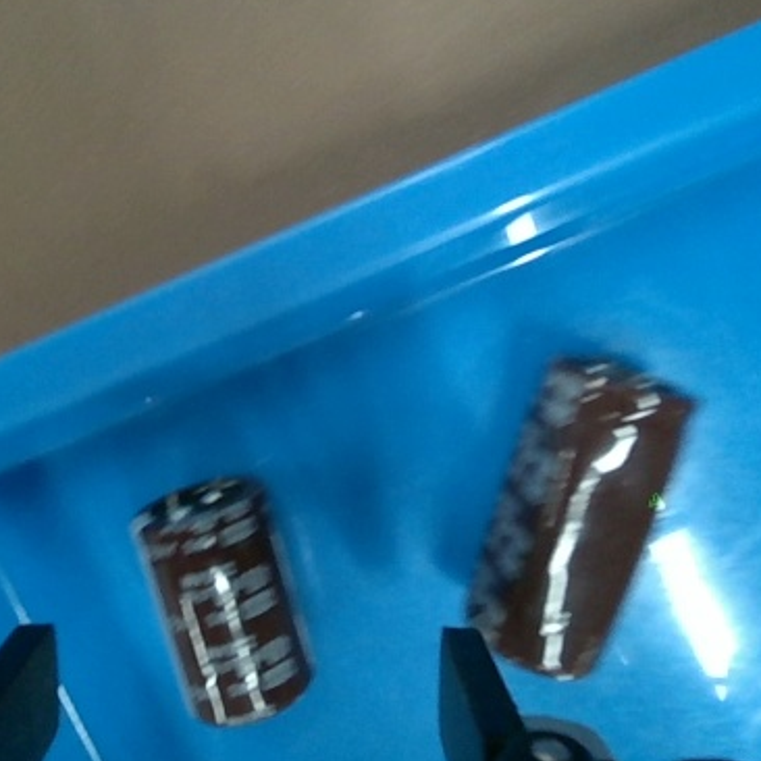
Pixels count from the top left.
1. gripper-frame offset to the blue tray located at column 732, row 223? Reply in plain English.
Measured from the fingertips in the gripper's frame, the blue tray located at column 732, row 223 lies 0.10 meters to the right, 0.09 meters up and 0.01 meters forward.
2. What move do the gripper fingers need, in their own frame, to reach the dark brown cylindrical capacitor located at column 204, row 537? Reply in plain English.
Shift 0.01 meters to the left, 0.03 meters up and 0.00 meters forward.
